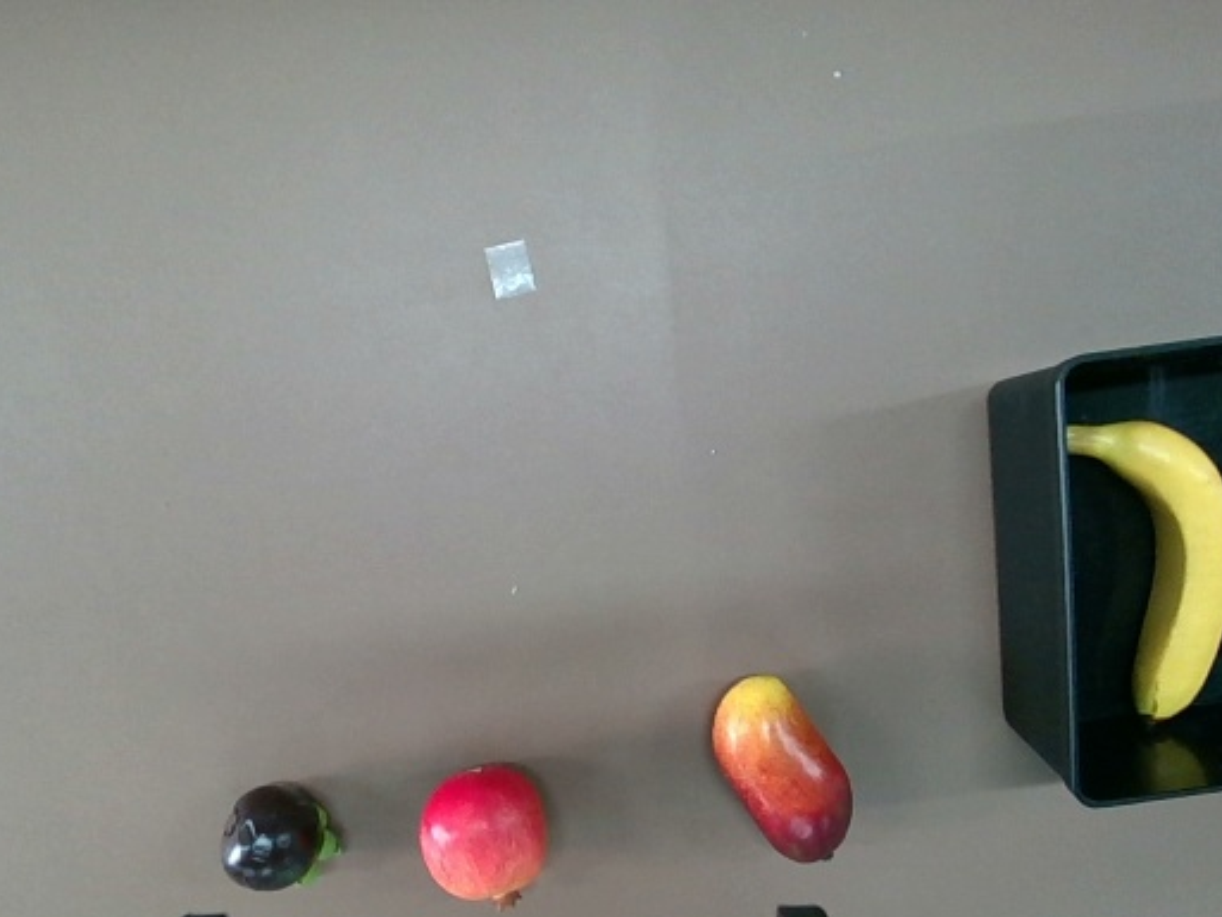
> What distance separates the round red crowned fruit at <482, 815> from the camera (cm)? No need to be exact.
~54 cm
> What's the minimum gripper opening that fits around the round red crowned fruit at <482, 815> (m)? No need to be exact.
~0.07 m
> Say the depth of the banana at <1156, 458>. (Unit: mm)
~529 mm
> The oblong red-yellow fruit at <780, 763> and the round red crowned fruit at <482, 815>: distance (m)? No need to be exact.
~0.18 m
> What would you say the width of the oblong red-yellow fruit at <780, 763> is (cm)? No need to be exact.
~6 cm
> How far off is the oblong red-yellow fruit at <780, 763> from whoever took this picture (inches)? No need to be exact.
~21 in
